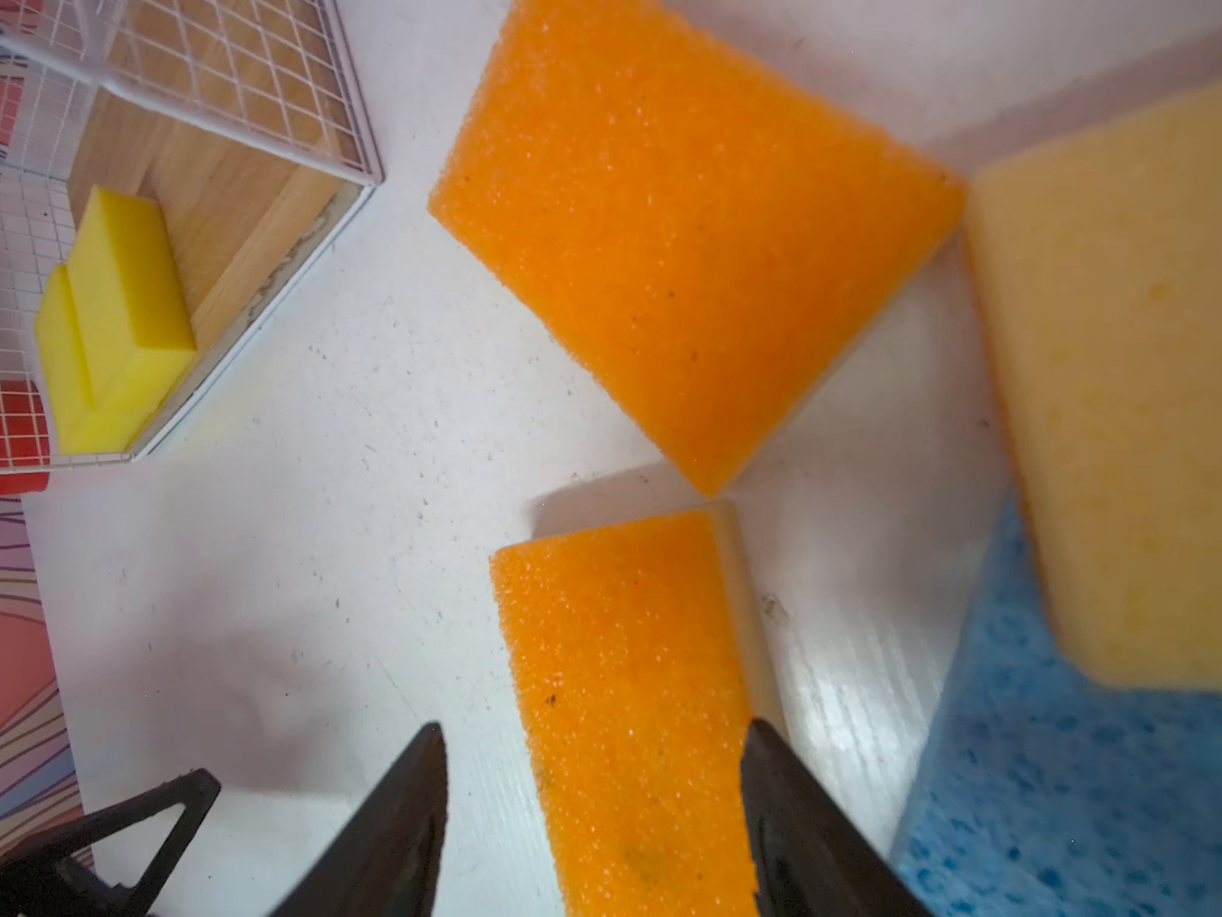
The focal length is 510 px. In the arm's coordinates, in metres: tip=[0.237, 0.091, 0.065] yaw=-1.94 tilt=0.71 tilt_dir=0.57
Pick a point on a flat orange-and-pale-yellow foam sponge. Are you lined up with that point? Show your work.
Flat orange-and-pale-yellow foam sponge: at (627, 715)
Going straight down, the gripper lands at: (657, 678)
Offset right in the picture ≈ -0.008 m
Offset up in the picture ≈ -0.012 m
Picture right, in the arm's axes = (cos(yaw), sin(yaw)) = (cos(-1.94), sin(-1.94)) = (-0.361, -0.933)
Picture up, in the arm's axes = (-sin(yaw), cos(yaw)) = (0.933, -0.361)
Move = offset right × picture right + offset up × picture up = -0.008 × (-0.361, -0.933) + (-0.012) × (0.933, -0.361) = (-0.008, 0.012) m
New position = tip + move = (0.237, 0.091) + (-0.008, 0.012) = (0.229, 0.103) m
Distance to move = √((-0.008)² + 0.012²) = 0.014 m
Lined up (within 0.02 m)? 0.014 < 0.02, so yes
